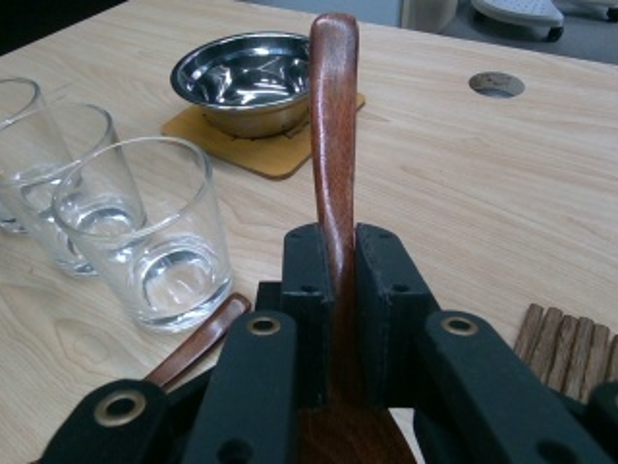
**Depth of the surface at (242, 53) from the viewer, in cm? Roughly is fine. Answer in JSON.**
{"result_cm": 38}

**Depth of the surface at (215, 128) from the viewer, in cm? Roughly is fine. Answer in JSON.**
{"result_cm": 36}

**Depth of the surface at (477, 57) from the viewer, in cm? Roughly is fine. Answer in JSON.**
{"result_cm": 44}

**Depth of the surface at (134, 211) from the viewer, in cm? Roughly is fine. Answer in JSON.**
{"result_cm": 24}

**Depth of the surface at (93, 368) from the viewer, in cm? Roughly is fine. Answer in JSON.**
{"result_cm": 22}

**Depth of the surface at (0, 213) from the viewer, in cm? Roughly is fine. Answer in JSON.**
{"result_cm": 30}

